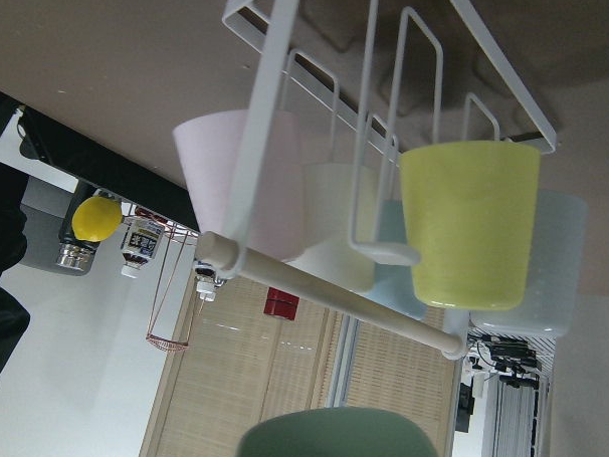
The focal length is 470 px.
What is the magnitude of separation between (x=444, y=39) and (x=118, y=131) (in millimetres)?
378

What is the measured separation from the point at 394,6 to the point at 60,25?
0.845 ft

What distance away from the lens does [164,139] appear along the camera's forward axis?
52.2 centimetres

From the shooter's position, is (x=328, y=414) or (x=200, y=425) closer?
(x=328, y=414)

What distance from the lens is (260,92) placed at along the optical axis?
22.9cm

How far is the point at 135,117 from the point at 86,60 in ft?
0.291

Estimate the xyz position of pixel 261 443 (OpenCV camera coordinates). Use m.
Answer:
(-0.017, 0.083, 0.180)

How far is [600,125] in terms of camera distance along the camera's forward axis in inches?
13.32

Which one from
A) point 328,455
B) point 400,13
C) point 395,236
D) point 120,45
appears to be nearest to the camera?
point 328,455

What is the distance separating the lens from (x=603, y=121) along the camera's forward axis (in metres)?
0.333

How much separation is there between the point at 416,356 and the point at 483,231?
4.074 ft

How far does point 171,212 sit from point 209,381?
1.349 meters

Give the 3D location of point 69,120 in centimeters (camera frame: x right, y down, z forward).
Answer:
(-26.4, -12.2, 52.3)

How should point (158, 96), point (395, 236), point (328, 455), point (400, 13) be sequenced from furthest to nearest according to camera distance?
1. point (158, 96)
2. point (395, 236)
3. point (400, 13)
4. point (328, 455)

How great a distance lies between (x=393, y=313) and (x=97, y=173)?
445mm

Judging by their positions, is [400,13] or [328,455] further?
[400,13]

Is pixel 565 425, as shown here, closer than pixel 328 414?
No

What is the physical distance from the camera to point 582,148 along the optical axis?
14.57 inches

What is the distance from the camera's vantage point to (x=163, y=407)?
188.1cm

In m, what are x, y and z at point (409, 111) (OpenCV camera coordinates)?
(0.084, -0.093, 0.375)

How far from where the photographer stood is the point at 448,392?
1.326m

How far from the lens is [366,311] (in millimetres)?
268

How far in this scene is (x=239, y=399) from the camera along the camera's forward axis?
1759mm
